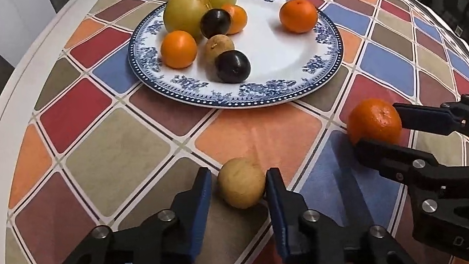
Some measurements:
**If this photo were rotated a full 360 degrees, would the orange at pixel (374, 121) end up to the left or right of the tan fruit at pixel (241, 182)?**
Right

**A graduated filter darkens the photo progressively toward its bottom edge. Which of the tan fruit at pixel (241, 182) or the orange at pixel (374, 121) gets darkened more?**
The tan fruit

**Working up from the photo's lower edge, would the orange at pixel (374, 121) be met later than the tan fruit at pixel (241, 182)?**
Yes

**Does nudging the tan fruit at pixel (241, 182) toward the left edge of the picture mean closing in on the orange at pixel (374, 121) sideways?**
No

